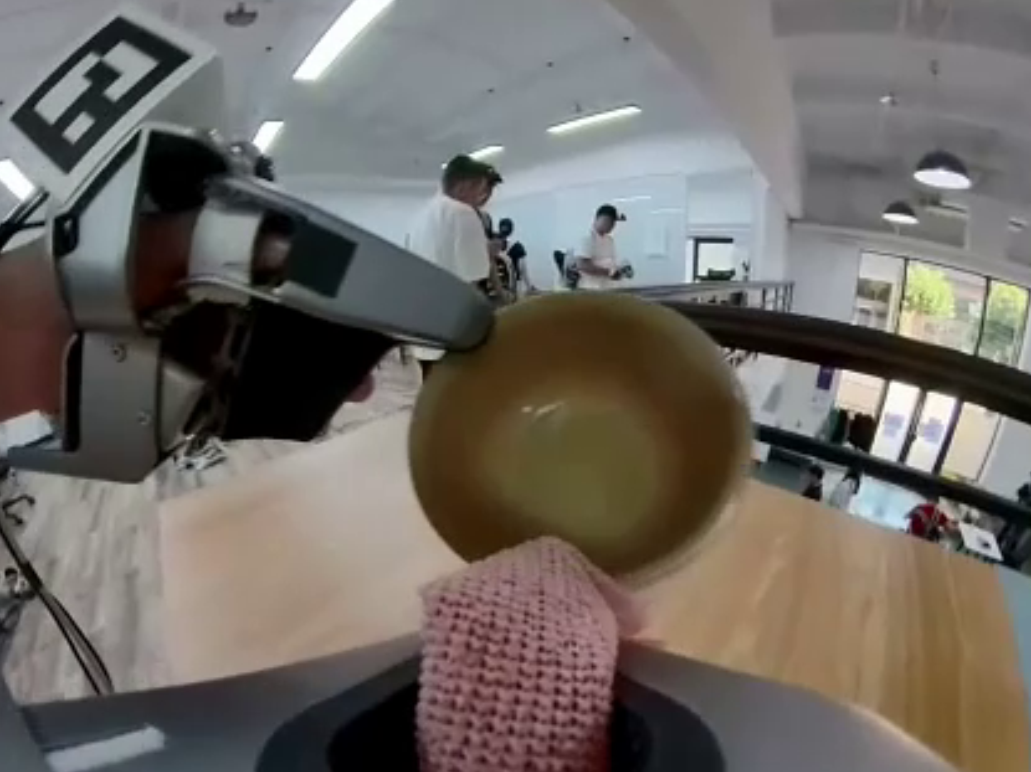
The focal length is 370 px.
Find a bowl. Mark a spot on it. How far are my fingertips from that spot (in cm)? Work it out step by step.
Where the fingertips would meet: pixel (476, 610), depth ~ 10.7 cm
Bowl: pixel (592, 425), depth ~ 15.6 cm
Forward = object depth - fingertip depth = 15.6 - 10.7 = 4.9 cm
Right of the fingertips ~ 4.6 cm
Down from the fingertips ~ -5.7 cm
Total distance = sqrt(forward**2 + right**2 + down**2) = sqrt(4.9**2 + 4.6**2 + (-5.7)**2) = 8.8 cm
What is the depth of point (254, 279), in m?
0.097
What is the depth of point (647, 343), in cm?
14.3
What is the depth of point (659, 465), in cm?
14.6
